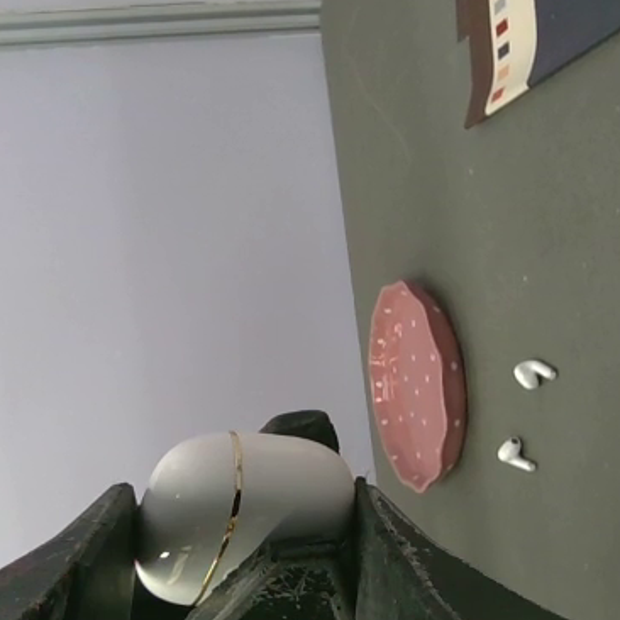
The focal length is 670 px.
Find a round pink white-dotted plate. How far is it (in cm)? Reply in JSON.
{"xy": [414, 358], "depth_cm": 62.7}
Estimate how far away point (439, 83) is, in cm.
52.1
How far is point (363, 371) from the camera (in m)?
0.84
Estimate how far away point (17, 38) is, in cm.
82.0
